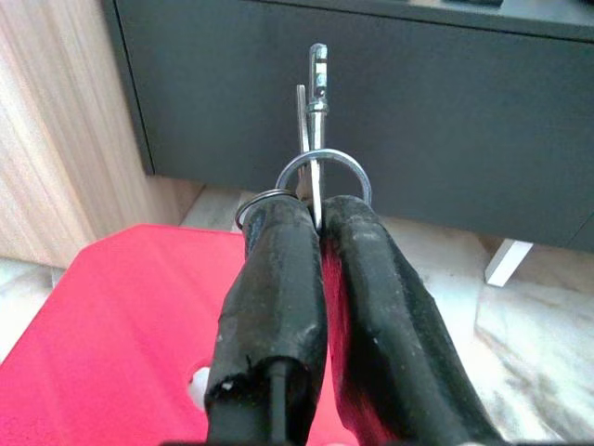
Estimate the real-world distance between the point at x=398, y=115 and the point at x=184, y=186. (Unit: metres) No need to be exact.
0.56 metres.
Estimate the camera's range to the point at x=173, y=295. (Unit: metres) No need to be exact.
0.25 metres.
What distance separates the point at x=486, y=134 from the camera, in metres? No need to be exact.
0.53 metres.
The point at x=184, y=186 or the point at x=158, y=145: which one is nearer the camera?
The point at x=158, y=145.
How far is the point at x=198, y=276 from me, looking through this camera, in metres? No need to be exact.
0.26 metres.
Is it the point at x=398, y=115 or the point at x=188, y=402 that's farther from the camera?
The point at x=398, y=115.
How far apart are the point at x=158, y=145 and the point at x=188, y=402 in real space, point to point, in metres? No need to be exact.
0.53 metres.
